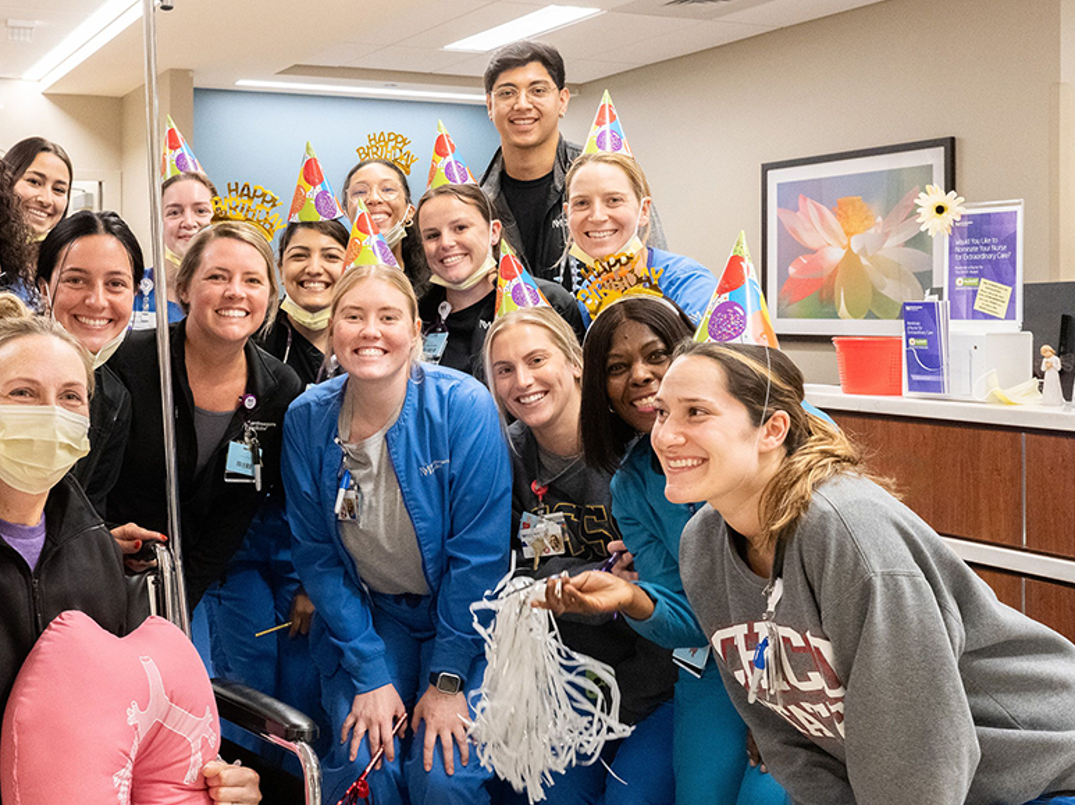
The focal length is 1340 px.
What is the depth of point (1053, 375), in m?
3.45
